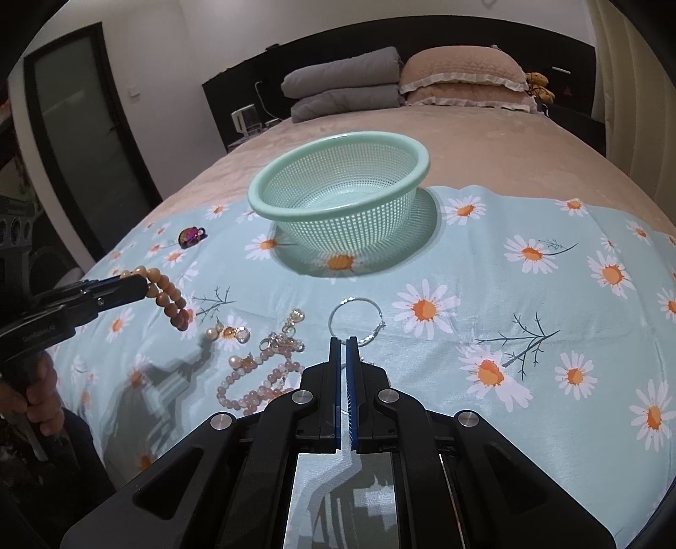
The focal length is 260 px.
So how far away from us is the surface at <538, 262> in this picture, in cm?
19.4
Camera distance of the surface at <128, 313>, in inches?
11.5
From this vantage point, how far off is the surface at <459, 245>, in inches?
9.4
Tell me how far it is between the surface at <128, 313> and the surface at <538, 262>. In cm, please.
51.5
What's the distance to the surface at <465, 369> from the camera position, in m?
0.162
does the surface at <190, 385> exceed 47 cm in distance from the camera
No
